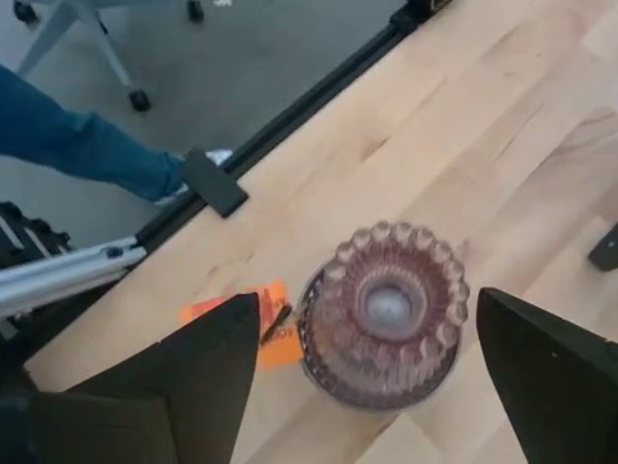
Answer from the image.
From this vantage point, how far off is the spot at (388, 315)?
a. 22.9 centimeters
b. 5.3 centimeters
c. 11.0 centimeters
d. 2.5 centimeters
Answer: c
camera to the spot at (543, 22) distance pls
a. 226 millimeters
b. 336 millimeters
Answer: b
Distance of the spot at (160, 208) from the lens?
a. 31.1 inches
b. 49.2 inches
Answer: b
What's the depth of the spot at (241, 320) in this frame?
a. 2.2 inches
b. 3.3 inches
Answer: b
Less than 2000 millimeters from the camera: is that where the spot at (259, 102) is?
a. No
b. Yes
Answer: b
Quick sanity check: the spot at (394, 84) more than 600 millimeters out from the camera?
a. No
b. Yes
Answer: a
